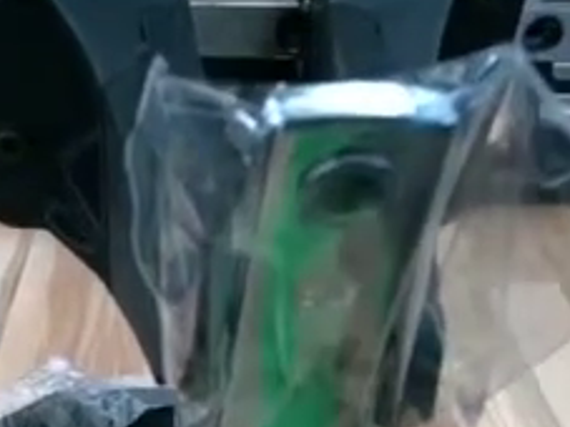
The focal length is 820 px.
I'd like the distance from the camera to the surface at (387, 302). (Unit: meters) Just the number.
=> 0.075
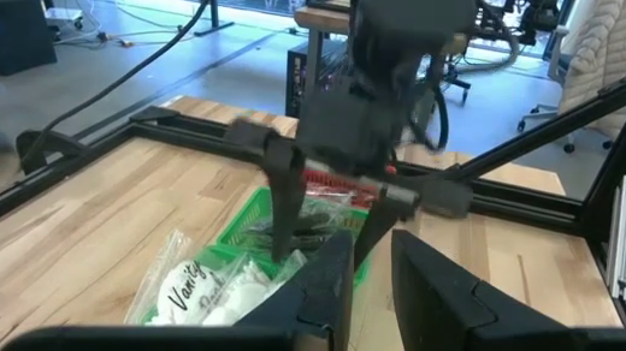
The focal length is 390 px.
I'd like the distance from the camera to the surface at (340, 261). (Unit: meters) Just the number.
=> 0.082
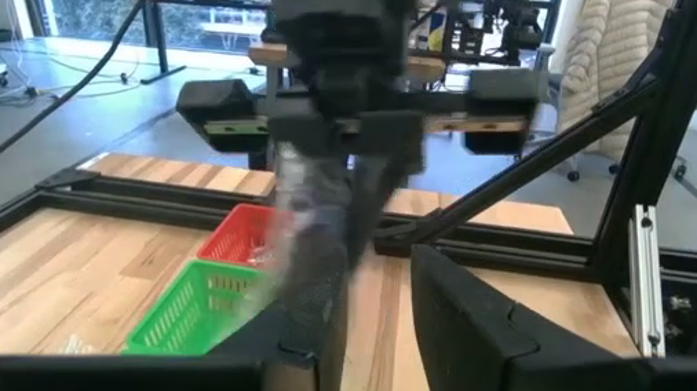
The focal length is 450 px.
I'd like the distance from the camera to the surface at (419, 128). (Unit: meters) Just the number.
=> 0.206
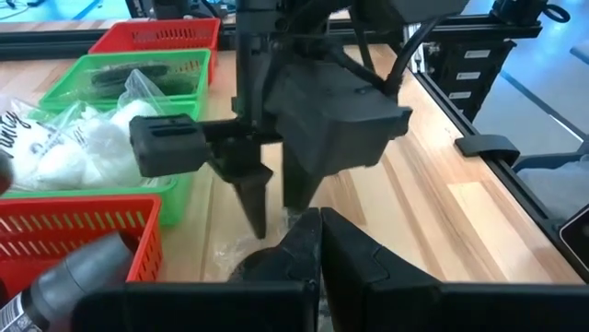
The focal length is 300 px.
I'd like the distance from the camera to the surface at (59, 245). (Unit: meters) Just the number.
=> 0.215
